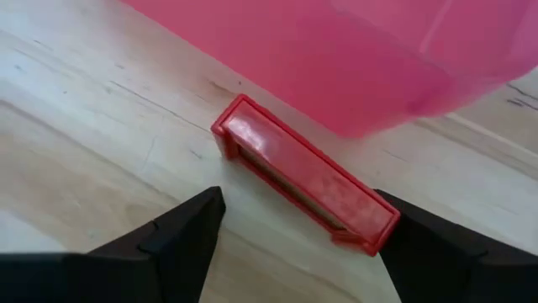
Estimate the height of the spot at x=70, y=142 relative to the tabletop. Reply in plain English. Its height is 0.0 cm.
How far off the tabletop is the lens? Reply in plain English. It's 10.9 cm up.
